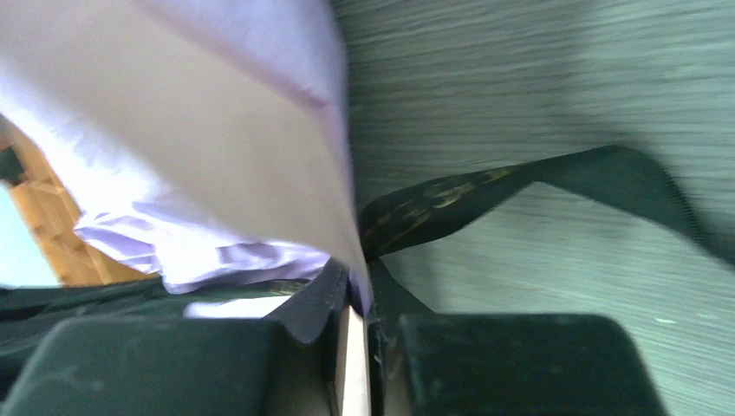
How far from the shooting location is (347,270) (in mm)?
125

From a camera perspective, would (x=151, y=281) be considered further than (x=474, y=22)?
Yes

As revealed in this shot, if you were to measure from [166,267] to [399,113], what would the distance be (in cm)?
13.8

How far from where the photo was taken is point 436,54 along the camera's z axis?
144 millimetres

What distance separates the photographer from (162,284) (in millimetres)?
199

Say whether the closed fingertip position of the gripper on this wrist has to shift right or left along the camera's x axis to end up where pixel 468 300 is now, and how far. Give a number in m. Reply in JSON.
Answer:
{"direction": "right", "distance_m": 0.054}

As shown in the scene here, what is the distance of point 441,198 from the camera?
15.6cm

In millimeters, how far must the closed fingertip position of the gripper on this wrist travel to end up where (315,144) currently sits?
49

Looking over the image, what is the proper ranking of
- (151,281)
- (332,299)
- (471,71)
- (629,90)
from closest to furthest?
(332,299) < (629,90) < (471,71) < (151,281)

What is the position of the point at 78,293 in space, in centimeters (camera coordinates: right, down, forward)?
(-14.8, 4.2, 19.3)

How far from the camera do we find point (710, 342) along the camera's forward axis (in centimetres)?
12.8

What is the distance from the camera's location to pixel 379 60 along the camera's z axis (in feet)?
0.523

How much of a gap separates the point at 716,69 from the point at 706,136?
0.72 inches

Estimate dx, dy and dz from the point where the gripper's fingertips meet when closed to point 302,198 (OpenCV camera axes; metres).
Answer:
(-0.022, -0.024, 0.006)

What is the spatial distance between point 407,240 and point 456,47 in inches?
3.17

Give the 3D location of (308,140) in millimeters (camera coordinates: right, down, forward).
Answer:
(-22, -29, 153)

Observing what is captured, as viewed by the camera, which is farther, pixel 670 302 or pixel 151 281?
pixel 151 281

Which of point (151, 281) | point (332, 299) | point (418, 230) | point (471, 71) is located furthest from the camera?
point (151, 281)

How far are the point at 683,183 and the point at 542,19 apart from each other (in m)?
0.068

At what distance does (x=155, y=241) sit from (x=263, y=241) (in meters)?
0.060

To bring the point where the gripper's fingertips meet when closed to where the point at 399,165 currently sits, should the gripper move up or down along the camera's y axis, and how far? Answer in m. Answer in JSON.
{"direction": "up", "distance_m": 0.040}

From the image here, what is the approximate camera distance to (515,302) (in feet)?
0.550

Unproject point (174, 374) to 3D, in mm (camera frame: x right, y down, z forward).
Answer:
(-15, 13, 30)

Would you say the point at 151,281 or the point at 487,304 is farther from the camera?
the point at 151,281

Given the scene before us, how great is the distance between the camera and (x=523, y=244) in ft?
0.506

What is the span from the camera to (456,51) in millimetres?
140

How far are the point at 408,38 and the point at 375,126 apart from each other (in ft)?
0.134
